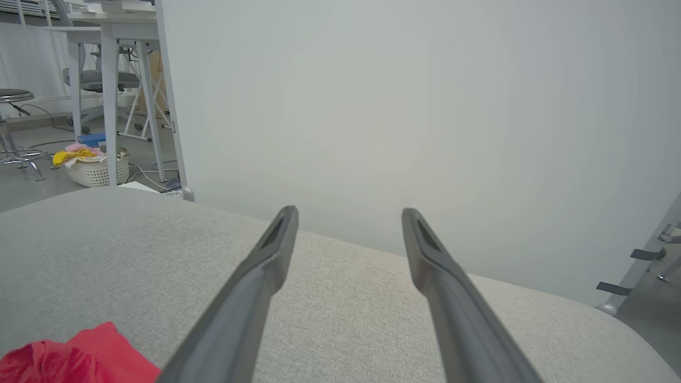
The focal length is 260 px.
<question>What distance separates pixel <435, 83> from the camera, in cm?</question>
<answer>around 51.3 cm</answer>
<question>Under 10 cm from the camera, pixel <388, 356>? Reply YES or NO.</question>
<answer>NO</answer>
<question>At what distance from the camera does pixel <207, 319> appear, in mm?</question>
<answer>around 60 mm</answer>
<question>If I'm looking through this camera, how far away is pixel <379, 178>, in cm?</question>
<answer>around 62.6 cm</answer>
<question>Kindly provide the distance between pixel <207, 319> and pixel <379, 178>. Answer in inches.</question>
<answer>around 23.0 in</answer>
